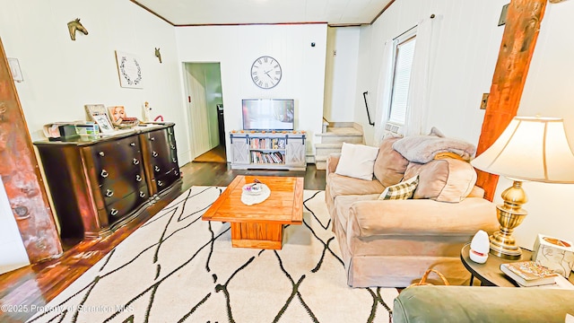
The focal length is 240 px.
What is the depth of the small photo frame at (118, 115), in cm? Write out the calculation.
Endpoints: (108, 114), (126, 114)
Actual size ≈ 21.7 cm
Size in pixels = 126 − 108 = 18 px
Distance from the camera = focal length × actual size ÷ size in pixels = 240 × 21.7 ÷ 18 = 289.3 cm
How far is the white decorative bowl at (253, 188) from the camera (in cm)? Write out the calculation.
Endpoints: (242, 188), (262, 188)
Actual size ≈ 17.8 cm
Size in pixels = 262 − 242 = 20 px
Distance from the camera = focal length × actual size ÷ size in pixels = 240 × 17.8 ÷ 20 = 213.6 cm
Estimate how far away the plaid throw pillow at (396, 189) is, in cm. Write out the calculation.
Endpoints: (378, 198), (418, 182)
Actual size ≈ 30.0 cm
Size in pixels = √((418 − 378)² + (198 − 182)²) = 43 px
Distance from the camera = focal length × actual size ÷ size in pixels = 240 × 30.0 ÷ 43 = 167.4 cm
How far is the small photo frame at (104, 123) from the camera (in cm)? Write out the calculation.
Endpoints: (98, 114), (109, 132)
Actual size ≈ 22.3 cm
Size in pixels = √((109 − 98)² + (132 − 114)²) = 21 px
Distance from the camera = focal length × actual size ÷ size in pixels = 240 × 22.3 ÷ 21 = 254.9 cm
